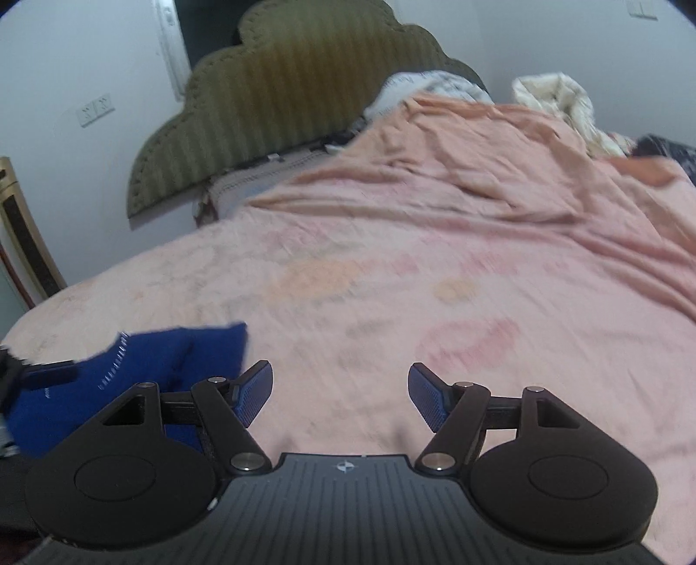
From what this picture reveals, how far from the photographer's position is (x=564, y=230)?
11.72 inches

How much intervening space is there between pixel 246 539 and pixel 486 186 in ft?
1.478

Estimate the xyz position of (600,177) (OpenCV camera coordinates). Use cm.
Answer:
(34.9, -15.7, 32.1)

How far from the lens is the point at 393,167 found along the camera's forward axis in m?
0.546

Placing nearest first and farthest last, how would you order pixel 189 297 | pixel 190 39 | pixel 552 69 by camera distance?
1. pixel 189 297
2. pixel 190 39
3. pixel 552 69

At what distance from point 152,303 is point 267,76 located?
123.7cm

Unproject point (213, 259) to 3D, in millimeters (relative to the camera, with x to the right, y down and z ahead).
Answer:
(-209, -51, 483)

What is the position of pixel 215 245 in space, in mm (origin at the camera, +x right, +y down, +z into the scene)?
(-227, -80, 533)

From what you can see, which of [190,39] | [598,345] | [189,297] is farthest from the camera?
[190,39]

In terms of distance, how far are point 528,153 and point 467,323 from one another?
0.389 m

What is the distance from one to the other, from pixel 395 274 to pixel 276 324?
13.1 centimetres

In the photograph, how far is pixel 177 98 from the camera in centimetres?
109.5

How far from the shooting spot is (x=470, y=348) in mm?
231

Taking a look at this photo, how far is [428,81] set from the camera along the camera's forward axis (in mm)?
665

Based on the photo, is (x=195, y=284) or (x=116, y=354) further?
(x=195, y=284)

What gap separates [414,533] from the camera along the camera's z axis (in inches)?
1.55

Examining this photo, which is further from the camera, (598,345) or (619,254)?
(619,254)

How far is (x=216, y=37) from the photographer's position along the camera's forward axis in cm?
106.5

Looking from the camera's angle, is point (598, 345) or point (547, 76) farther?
point (547, 76)

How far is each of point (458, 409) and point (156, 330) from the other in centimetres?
38.2

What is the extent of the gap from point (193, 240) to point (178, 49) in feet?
3.747

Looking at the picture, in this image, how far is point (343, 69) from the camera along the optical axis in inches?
51.59

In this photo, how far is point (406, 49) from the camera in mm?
1386
